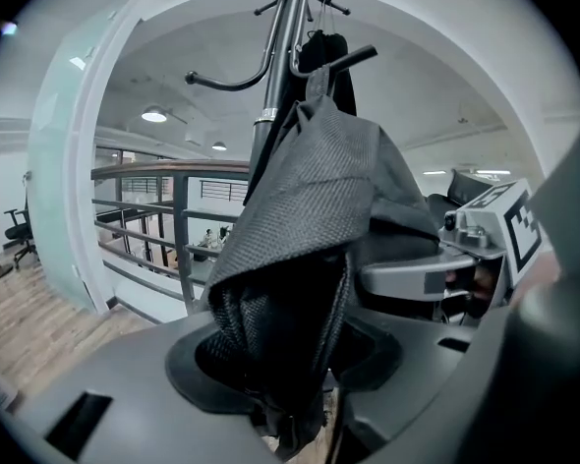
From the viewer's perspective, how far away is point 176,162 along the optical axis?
49.3cm

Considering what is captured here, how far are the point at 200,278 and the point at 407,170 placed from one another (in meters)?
0.858

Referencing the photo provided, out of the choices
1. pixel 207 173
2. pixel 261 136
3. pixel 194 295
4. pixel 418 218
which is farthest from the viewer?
pixel 194 295

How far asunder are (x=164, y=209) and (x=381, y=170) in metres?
0.840

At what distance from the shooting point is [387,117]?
2.842m

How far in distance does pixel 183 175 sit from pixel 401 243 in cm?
73.3

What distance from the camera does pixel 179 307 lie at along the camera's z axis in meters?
0.742

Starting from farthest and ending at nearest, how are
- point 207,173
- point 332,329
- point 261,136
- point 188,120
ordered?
point 188,120 → point 207,173 → point 261,136 → point 332,329

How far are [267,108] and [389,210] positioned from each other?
0.177 meters

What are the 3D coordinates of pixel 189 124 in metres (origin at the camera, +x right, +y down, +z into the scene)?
(-2.585, -2.814, 2.852)

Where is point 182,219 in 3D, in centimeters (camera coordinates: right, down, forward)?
(-49.3, -5.6, 58.5)

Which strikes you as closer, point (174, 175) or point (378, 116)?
point (174, 175)

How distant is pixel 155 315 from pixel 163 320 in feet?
0.257

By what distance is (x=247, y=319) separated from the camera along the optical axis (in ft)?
0.212

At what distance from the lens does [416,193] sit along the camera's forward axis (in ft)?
0.360

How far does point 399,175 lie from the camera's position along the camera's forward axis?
10.7 centimetres

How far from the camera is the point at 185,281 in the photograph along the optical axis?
2.192 ft

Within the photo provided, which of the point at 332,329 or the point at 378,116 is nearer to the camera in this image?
the point at 332,329

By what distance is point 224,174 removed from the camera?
50.4cm

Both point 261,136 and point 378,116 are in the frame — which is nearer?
point 261,136

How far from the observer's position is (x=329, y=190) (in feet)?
0.227

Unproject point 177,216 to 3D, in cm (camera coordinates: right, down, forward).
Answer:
(-51.8, -7.0, 57.9)

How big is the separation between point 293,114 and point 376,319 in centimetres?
17.2
